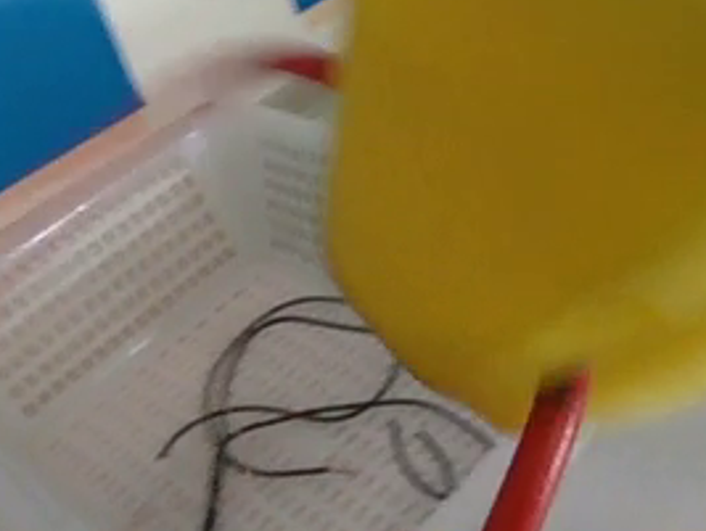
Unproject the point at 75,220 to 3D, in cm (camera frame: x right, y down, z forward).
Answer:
(-16.1, -2.7, 61.8)

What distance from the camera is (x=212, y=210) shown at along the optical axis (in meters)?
0.675

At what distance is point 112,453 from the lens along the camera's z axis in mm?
592

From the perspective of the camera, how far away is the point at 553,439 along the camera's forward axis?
61 millimetres

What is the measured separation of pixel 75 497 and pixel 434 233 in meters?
0.550

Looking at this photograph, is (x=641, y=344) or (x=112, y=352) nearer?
(x=641, y=344)

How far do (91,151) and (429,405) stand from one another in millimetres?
256

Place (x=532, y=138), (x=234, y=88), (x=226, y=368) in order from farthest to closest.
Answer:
(x=234, y=88), (x=226, y=368), (x=532, y=138)

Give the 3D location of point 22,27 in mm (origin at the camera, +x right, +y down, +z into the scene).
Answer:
(-181, -131, 579)

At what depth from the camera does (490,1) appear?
5.0 cm

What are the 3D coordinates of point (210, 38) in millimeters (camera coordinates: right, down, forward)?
(-89, -144, 658)

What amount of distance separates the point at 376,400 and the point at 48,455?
190 mm

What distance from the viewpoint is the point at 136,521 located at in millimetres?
548

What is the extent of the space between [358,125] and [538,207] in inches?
0.56

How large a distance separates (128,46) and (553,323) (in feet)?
1.978

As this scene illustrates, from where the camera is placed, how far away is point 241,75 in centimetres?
68.4

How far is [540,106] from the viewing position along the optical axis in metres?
0.049

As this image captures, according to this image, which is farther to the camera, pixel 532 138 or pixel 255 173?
pixel 255 173

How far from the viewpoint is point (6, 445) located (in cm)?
60.0

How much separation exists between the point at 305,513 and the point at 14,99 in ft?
0.919

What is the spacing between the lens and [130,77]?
63.3 centimetres

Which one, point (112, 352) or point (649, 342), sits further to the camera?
point (112, 352)

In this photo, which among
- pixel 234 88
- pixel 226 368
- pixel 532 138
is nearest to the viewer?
pixel 532 138
